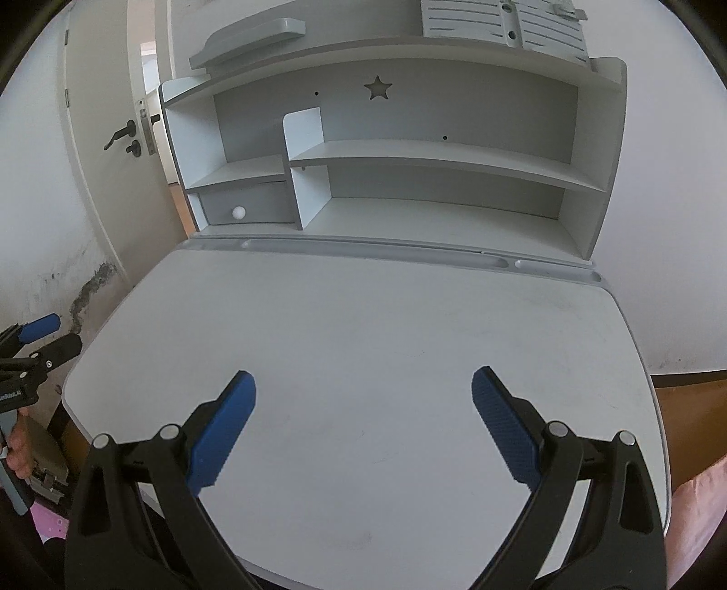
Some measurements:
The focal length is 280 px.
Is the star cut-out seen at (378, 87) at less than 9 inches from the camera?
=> nope
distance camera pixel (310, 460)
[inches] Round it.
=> 7 inches
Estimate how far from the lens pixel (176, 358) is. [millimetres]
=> 264 millimetres
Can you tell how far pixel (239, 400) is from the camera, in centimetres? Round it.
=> 9 centimetres
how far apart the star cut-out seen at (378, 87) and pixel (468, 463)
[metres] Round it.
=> 0.54 metres
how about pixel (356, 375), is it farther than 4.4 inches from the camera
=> yep
